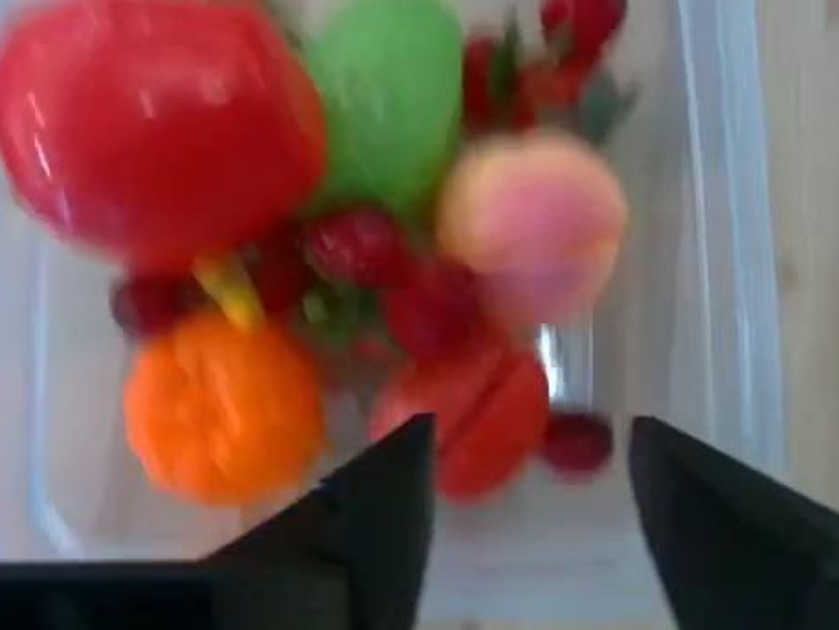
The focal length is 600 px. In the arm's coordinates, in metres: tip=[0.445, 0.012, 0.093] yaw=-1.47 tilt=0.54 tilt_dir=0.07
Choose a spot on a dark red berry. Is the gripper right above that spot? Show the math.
Dark red berry: at (579, 434)
Spot straight below the gripper: (518, 442)
Error right in the picture ≈ 0.018 m
Error up in the picture ≈ 0.003 m
Picture right, in the arm's axes = (cos(yaw), sin(yaw)) = (cos(-1.47), sin(-1.47)) = (0.101, -0.995)
Picture up, in the arm's axes = (-sin(yaw), cos(yaw)) = (0.995, 0.101)
Move = error right * picture right + error up * picture up = 0.018 * (0.101, -0.995) + 0.003 * (0.995, 0.101) = (0.005, -0.018) m
Goal = tip + move = (0.445, 0.012) + (0.005, -0.018) = (0.450, -0.006) m
Distance to move = sqrt(0.005^2 + (-0.018)^2) = 0.019 m
Lined up (within 0.02 m)? 0.019 < 0.02, so yes
